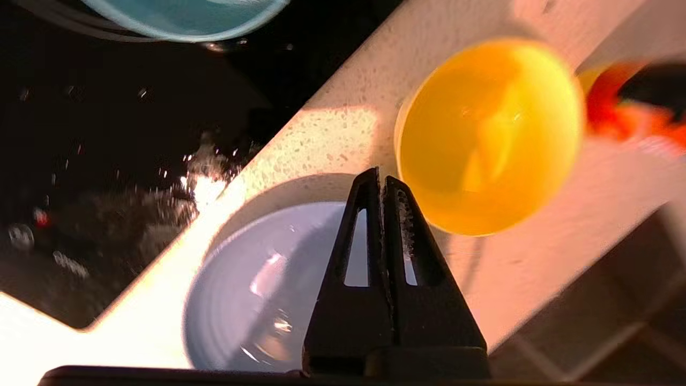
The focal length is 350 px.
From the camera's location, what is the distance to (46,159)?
0.670 feet

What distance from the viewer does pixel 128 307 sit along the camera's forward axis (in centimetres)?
24.7

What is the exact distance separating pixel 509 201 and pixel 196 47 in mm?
227

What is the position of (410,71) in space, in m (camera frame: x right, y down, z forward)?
(0.045, -0.085, 0.236)

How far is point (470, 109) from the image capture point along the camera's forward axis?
249mm

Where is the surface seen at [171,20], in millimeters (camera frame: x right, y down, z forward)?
(-83, -85, 166)

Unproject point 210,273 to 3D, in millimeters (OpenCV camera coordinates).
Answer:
(-89, 51, 231)

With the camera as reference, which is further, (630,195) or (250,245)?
(630,195)

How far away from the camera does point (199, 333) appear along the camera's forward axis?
0.245 metres

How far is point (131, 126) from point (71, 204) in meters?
0.064

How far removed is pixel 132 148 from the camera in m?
0.212

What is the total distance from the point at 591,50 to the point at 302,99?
0.219 m

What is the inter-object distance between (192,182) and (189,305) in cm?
8.2

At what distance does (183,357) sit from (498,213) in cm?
26.3

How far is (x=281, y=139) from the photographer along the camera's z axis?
23.0cm

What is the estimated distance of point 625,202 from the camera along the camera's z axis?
1.039 feet

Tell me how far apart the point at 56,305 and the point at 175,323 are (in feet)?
0.252

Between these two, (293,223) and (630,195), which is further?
(630,195)

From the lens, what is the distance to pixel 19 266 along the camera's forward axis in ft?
0.728

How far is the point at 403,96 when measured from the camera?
0.240 m
